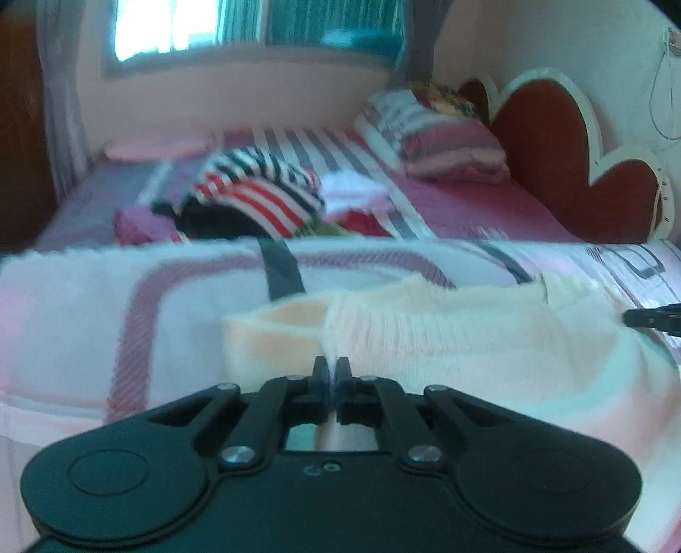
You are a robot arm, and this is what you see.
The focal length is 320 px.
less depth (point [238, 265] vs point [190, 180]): point [238, 265]
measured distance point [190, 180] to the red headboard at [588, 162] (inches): 59.3
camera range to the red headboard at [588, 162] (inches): 34.0
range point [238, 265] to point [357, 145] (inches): 51.8
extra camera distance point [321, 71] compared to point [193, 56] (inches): 9.0
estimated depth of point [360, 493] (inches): 2.0
